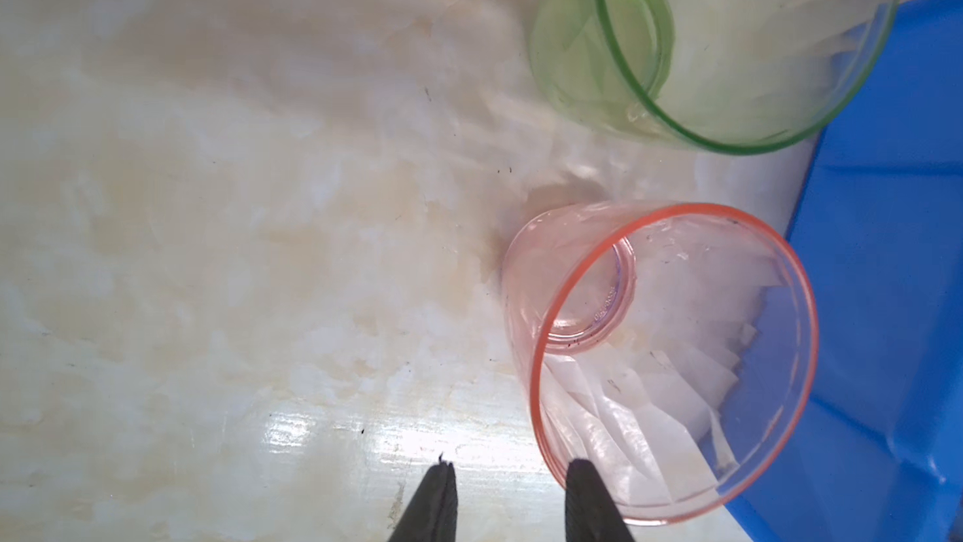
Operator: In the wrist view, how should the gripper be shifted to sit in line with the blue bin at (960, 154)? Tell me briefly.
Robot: 15.8 cm right and 4.5 cm up.
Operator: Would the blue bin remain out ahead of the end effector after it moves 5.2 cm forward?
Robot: Yes
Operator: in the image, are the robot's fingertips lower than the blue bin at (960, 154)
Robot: Yes.
